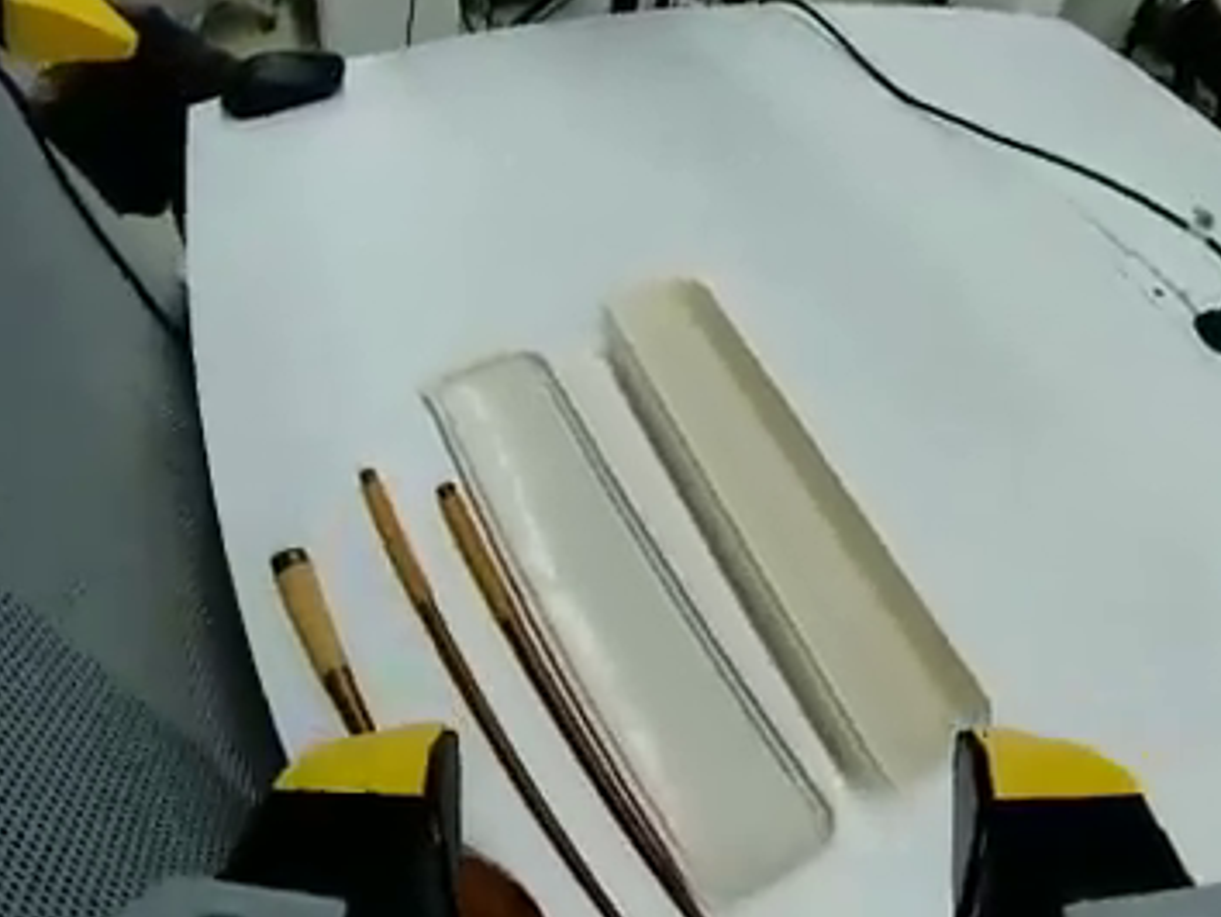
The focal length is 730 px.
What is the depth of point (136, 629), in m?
0.20
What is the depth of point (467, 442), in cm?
29.4
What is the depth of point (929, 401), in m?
0.35
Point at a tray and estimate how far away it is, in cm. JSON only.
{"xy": [877, 677], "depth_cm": 24.7}
